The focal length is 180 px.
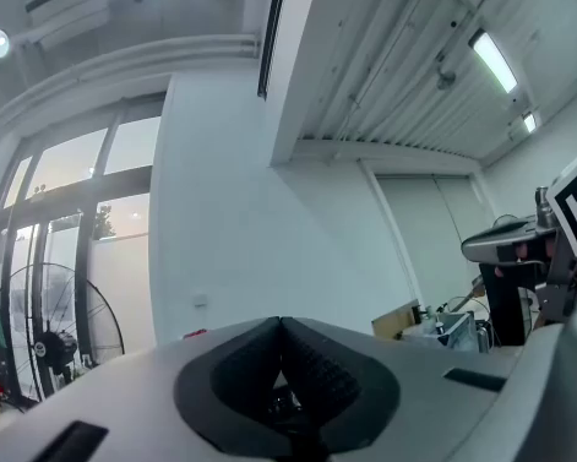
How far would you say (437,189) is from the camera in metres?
2.75

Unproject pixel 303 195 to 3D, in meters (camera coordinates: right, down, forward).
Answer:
(0.147, -0.353, 1.810)

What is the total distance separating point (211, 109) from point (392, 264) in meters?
2.78

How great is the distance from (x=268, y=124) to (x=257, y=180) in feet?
1.87

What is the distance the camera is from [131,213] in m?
1.62

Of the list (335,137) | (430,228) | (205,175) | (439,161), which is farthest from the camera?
(439,161)

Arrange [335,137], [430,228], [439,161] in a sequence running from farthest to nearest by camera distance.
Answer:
[439,161]
[430,228]
[335,137]

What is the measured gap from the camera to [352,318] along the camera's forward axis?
1516 millimetres

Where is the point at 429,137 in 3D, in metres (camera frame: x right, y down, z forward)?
(2.260, -1.462, 2.383)

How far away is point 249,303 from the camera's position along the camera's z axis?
1.36 meters

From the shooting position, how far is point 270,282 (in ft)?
4.78

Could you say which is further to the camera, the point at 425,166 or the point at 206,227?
the point at 425,166

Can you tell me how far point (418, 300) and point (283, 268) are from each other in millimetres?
1497

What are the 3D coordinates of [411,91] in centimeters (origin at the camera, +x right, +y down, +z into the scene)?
(136.1, -150.9, 153.4)

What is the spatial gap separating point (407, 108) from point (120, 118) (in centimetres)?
406.2

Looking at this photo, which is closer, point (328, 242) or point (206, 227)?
point (206, 227)

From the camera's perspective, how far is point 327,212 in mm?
1812

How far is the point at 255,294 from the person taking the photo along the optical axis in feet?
4.59

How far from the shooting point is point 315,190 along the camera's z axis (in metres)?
1.87

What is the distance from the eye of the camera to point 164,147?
1.63 metres

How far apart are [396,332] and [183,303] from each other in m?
1.91

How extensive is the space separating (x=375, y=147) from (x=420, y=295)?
1.90m

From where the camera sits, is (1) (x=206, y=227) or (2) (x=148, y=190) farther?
(2) (x=148, y=190)
